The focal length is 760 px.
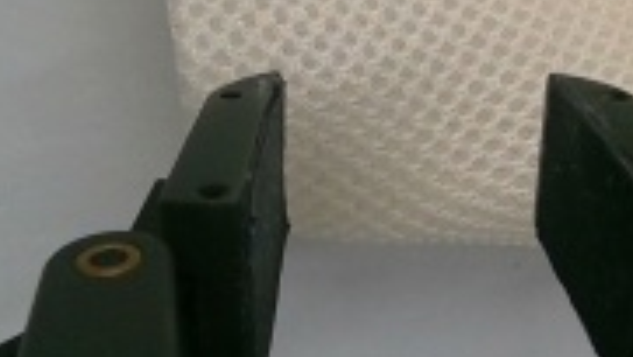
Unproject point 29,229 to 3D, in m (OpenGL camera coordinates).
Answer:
(-0.060, -0.010, -0.163)

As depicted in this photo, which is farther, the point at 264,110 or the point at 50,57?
the point at 50,57

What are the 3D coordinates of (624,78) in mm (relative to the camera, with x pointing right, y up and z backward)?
(61, 20, -147)

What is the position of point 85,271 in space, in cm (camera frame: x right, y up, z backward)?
(-2.2, -0.9, -7.3)

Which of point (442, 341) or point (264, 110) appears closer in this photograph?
point (264, 110)

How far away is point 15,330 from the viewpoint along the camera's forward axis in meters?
0.156

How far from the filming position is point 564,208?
0.098 m

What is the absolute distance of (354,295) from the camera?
0.175 metres

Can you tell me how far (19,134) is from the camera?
6.61 inches

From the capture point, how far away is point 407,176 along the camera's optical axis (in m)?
0.137

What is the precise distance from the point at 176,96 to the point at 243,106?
0.280ft

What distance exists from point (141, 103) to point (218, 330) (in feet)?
0.357

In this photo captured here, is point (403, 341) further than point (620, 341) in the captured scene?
Yes

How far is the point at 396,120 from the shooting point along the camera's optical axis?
0.135m

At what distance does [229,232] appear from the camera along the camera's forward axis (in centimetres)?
7.6

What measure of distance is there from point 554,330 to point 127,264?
0.138 metres

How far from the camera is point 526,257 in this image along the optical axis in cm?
18.9

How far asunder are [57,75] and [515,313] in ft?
0.398

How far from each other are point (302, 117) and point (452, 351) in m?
0.075

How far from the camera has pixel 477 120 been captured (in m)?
0.135
